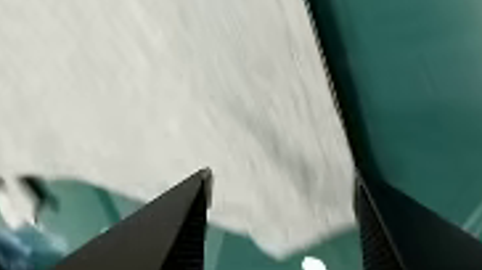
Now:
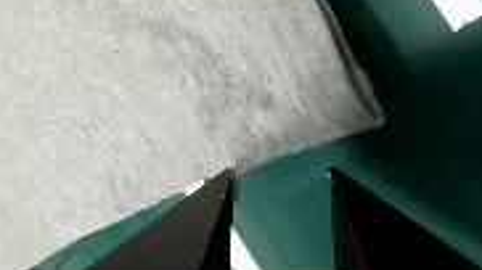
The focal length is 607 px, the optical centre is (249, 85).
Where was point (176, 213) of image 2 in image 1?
on the gripper
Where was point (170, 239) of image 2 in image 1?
on the gripper
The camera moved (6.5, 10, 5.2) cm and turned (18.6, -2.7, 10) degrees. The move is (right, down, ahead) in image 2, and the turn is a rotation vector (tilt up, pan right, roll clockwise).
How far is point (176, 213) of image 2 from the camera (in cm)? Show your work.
Match in image 1: it moves with the camera, so can't triangulate
Depth by eye: about 16.0 cm
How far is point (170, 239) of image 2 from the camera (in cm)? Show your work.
Match in image 1: it moves with the camera, so can't triangulate
Depth by eye: about 14.4 cm
